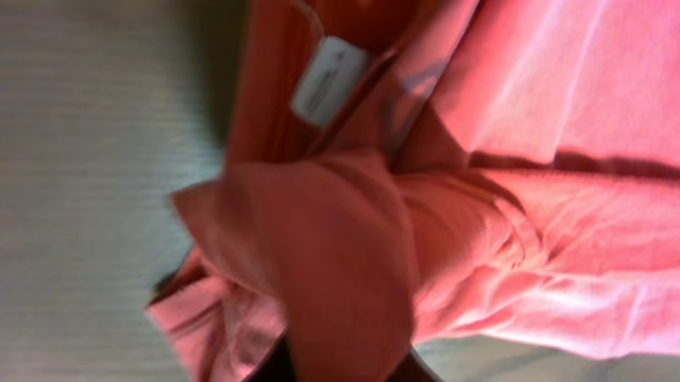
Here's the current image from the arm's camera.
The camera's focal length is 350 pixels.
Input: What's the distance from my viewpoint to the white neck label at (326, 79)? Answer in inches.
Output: 5.1
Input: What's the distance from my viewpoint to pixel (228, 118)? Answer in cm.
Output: 13.2
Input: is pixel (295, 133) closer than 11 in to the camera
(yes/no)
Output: yes
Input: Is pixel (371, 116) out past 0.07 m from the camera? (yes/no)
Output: yes
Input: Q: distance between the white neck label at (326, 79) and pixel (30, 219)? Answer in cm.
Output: 12.8
